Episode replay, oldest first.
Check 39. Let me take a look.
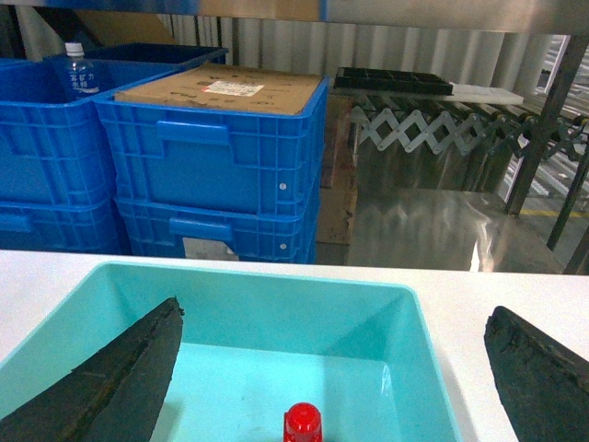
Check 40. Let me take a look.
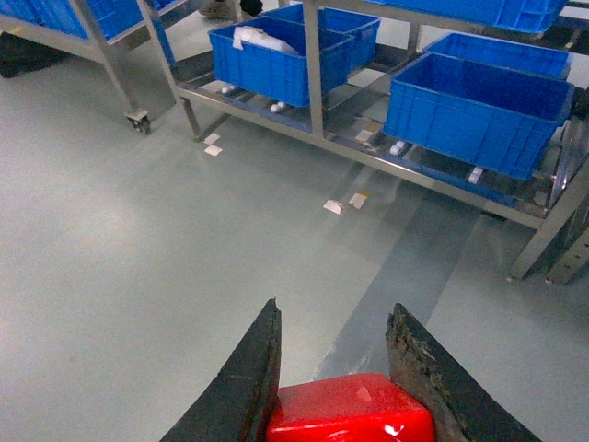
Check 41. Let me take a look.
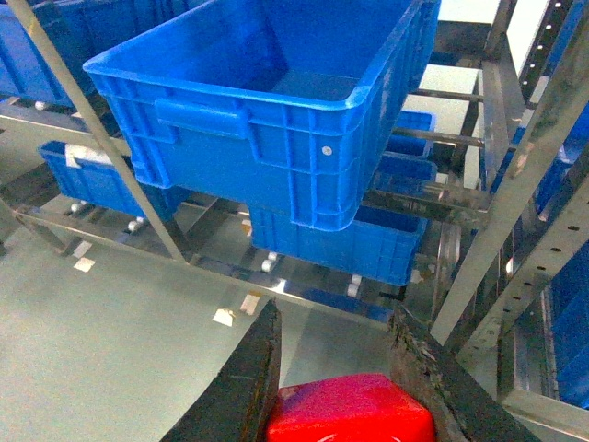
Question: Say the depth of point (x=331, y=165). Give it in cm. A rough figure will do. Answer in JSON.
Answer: {"estimate_cm": 38}

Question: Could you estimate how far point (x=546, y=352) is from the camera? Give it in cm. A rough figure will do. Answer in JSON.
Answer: {"estimate_cm": 69}

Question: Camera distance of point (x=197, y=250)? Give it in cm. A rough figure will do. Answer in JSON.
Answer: {"estimate_cm": 103}

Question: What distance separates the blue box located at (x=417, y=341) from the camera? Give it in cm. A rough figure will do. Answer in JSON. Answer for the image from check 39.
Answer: {"estimate_cm": 31}

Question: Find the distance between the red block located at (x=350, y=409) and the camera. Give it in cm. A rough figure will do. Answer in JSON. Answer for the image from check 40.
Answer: {"estimate_cm": 8}

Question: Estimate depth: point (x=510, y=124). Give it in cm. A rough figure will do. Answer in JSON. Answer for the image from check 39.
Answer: {"estimate_cm": 138}

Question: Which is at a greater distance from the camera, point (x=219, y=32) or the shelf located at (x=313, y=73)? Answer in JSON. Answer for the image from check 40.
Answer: {"estimate": "point (x=219, y=32)"}

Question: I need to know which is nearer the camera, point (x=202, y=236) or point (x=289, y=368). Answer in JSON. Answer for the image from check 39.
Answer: {"estimate": "point (x=289, y=368)"}

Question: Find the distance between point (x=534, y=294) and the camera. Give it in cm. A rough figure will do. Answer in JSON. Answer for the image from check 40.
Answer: {"estimate_cm": 104}

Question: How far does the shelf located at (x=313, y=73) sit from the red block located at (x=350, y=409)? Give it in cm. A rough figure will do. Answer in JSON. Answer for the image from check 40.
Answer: {"estimate_cm": 99}

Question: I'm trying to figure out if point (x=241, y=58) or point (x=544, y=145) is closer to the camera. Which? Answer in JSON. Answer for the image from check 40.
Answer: {"estimate": "point (x=544, y=145)"}

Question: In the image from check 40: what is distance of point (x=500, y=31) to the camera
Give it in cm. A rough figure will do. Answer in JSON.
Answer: {"estimate_cm": 59}

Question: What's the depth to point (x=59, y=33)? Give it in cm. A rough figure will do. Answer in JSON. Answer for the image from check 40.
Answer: {"estimate_cm": 148}

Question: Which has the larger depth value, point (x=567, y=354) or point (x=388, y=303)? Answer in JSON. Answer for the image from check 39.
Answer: {"estimate": "point (x=388, y=303)"}

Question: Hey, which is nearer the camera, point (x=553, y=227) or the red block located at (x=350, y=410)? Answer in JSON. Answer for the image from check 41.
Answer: {"estimate": "red block located at (x=350, y=410)"}

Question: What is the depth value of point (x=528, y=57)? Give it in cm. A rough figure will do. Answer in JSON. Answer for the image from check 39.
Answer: {"estimate_cm": 181}

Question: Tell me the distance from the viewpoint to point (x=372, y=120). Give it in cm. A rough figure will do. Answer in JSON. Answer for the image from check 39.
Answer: {"estimate_cm": 136}

